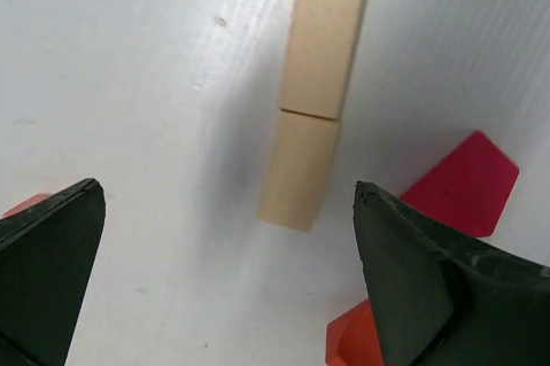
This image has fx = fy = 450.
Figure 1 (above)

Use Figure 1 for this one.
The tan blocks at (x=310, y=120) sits 21.7 cm from the camera.
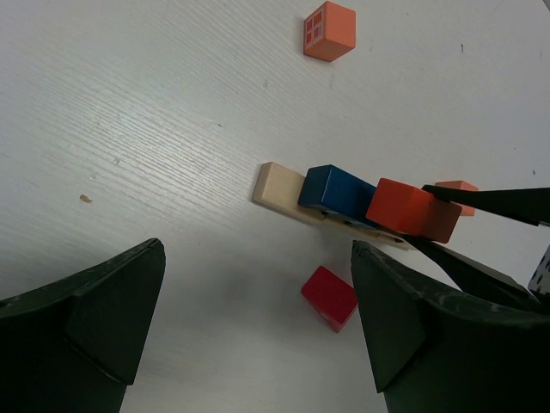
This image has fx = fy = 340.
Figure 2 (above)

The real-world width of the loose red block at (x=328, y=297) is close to 4.3 cm.
